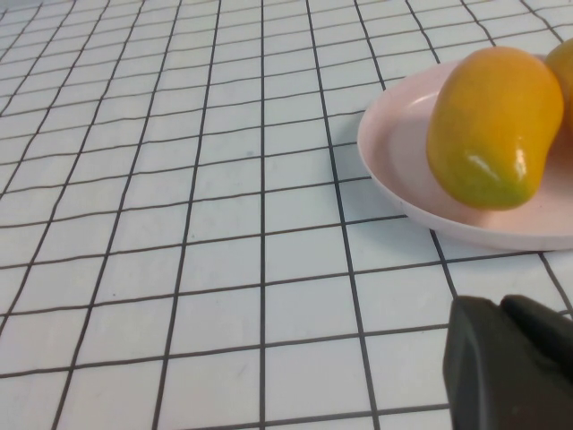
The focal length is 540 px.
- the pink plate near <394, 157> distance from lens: 34 cm
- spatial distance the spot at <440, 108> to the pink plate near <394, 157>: 6 cm
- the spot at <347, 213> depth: 32 cm
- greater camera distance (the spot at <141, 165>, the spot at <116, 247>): The spot at <141, 165>
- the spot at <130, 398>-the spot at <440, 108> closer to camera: The spot at <130, 398>
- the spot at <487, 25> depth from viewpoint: 46 cm
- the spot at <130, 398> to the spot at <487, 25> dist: 41 cm
